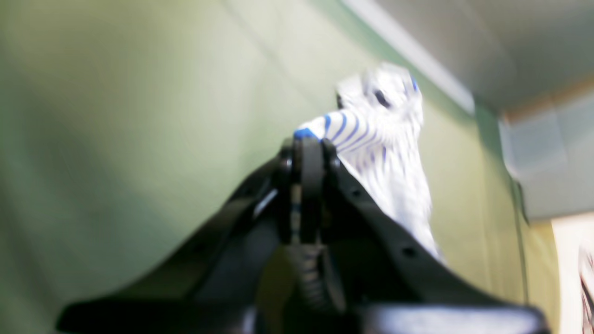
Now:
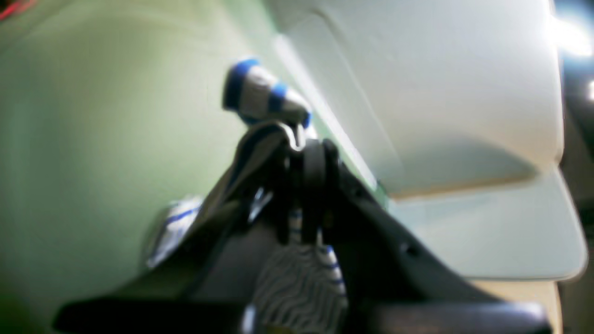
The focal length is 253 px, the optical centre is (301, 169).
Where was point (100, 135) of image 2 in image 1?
[95, 96]
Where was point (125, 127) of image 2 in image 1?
[121, 82]
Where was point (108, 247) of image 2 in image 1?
[130, 218]
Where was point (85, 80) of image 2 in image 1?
[65, 39]
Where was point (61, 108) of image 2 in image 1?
[46, 74]
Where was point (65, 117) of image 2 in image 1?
[52, 83]
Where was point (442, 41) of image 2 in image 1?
out of view
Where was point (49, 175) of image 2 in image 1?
[46, 148]
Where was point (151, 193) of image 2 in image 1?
[167, 153]
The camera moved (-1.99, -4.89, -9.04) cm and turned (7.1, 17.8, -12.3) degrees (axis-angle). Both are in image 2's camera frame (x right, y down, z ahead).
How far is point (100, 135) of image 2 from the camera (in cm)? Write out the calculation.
In image 1: (95, 96)
Lens distortion: small
Without the rotation = (95, 96) rotated by (-7.1, -17.8, 12.3) degrees = (-41, 42)
Parallax in x = -41 - 100 = -141 px
Pixels from centre = -41 - 301 = -342 px
Depth = (focal length * move right - pixels from centre * move ahead) / parallax = (253 * (-1.99) - (-342) * (-9.04)) / (-141) = (-503.47 - 3091.68) / (-141) = -3595.15 / (-141) = 25.5 cm
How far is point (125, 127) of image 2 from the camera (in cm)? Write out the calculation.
In image 1: (121, 82)
Lens distortion: small
Without the rotation = (121, 82) rotated by (-7.1, -17.8, 12.3) degrees = (10, 39)
Parallax in x = 10 - 125 = -115 px
Pixels from centre = 10 - 301 = -291 px
Depth = (focal length * move right - pixels from centre * move ahead) / parallax = (253 * (-1.99) - (-291) * (-9.04)) / (-115) = (-503.47 - 2630.64) / (-115) = -3134.11 / (-115) = 27.3 cm
